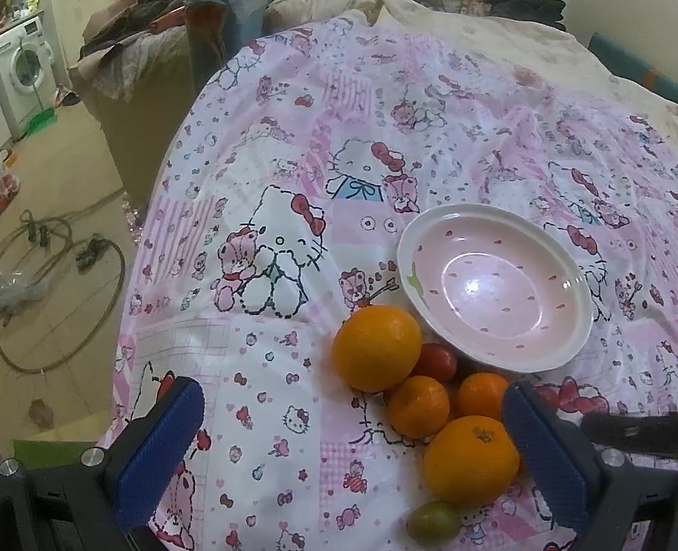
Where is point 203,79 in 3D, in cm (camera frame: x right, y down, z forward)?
(-21.6, -30.9, 46.6)

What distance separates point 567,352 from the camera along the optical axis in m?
0.244

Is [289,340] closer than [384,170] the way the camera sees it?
Yes

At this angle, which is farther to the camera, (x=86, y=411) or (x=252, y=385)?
(x=86, y=411)

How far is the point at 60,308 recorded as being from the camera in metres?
0.811

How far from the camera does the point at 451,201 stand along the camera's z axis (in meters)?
0.382

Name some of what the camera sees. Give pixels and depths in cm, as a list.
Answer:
- green tomato (433, 523): 16.0 cm
- pink cartoon-cat bedspread (293, 187): 33.7 cm
- big orange (378, 348): 21.7 cm
- pink plate (575, 337): 25.6 cm
- red tomato (435, 361): 23.9 cm

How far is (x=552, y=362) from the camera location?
23.7 cm

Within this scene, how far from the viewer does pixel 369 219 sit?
0.343 metres

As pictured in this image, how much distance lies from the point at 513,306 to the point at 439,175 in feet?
0.620

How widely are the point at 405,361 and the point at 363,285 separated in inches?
3.67

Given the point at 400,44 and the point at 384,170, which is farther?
the point at 400,44

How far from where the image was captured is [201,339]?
245mm

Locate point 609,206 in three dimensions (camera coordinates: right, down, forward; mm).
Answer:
(399, -104, 403)

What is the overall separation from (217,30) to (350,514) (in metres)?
0.570

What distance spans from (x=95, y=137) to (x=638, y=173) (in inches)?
83.01

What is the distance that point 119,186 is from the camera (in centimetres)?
112.3

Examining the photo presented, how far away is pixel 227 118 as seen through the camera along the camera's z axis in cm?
41.9
